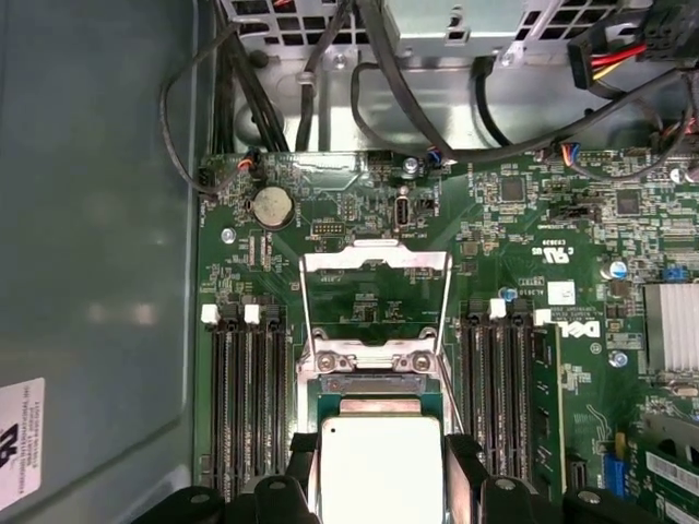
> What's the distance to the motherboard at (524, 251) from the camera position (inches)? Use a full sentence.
The distance from the camera to the motherboard at (524, 251) is 8.6 inches.
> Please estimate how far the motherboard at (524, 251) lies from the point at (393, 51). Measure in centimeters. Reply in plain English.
Straight-line distance, the motherboard at (524, 251) to the point at (393, 51): 11.9 centimeters.
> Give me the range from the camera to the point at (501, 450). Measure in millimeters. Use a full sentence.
From where the picture was taken, the point at (501, 450) is about 207 millimeters away.
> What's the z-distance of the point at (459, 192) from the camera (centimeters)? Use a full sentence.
Measured from the camera, the point at (459, 192) is 22.2 centimeters away.
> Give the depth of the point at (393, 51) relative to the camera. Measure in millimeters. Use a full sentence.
Along the camera's viewing axis, the point at (393, 51) is 155 millimeters out.
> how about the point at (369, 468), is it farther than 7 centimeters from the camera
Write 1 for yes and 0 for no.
1
